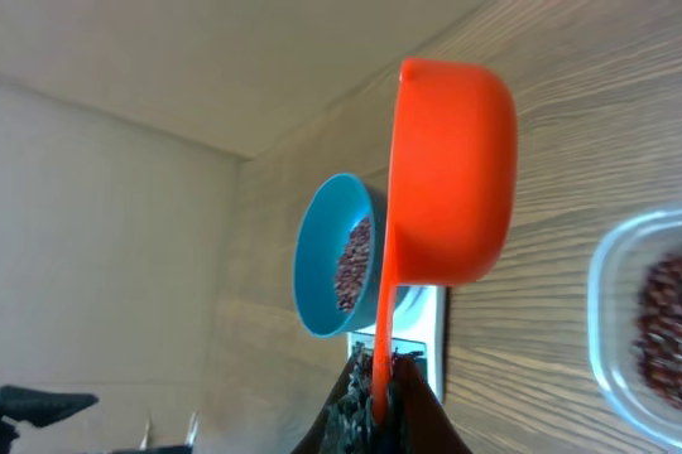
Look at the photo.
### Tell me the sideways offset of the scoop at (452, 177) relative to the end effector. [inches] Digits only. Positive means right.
+0.5

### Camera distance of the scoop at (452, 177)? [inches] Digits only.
3.6

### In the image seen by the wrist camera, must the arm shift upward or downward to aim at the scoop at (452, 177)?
up

